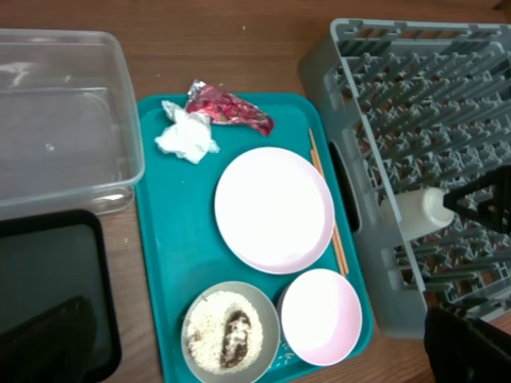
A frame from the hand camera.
[request] To place the pink bowl at x=320, y=314 at the white tissue, which direction across the image would it travel, left or right?
[reply] left
[request] Vertically in the image, from the white tissue to the pink bowl at x=320, y=314: up or down?
[reply] down
[request] Would the fingertips undershoot the level of the white tissue were the gripper moved 0.2 m forward along its axis?
[reply] Yes
